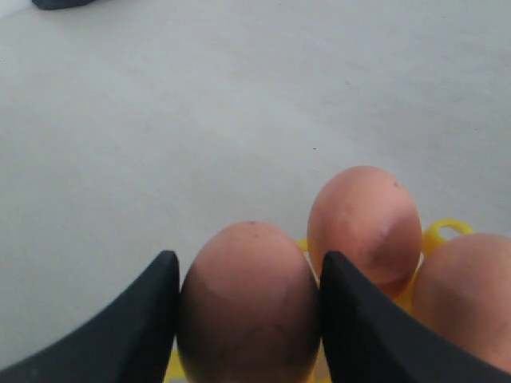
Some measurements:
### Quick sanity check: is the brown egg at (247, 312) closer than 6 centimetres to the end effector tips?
Yes

